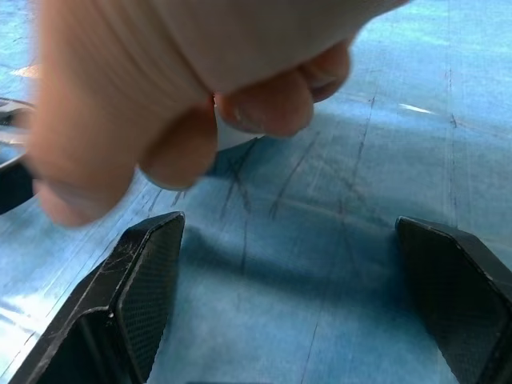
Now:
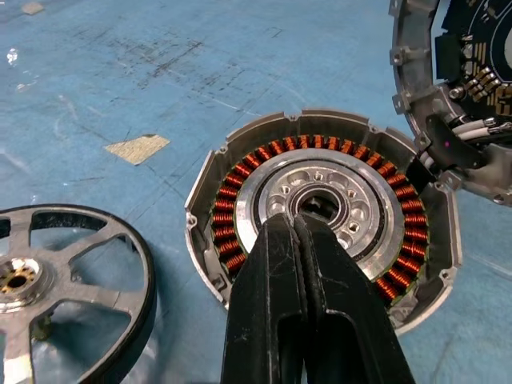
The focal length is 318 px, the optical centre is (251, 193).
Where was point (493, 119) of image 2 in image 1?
out of view
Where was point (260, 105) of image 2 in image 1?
hidden
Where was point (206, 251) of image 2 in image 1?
moved
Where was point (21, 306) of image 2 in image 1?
out of view
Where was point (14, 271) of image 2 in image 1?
out of view
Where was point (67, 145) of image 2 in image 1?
out of view
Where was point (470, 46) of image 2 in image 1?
out of view
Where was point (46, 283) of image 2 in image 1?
out of view
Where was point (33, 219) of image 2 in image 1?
out of view
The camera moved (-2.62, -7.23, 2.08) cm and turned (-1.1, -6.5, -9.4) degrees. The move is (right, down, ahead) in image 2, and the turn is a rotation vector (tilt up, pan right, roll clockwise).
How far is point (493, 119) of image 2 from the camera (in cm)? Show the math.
Same point in image 1: out of view, so can't triangulate
Depth by eye ≈ 9.9 cm
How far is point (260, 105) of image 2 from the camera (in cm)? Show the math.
Same point in image 1: hidden, so can't triangulate
Depth by eye ≈ 20.0 cm
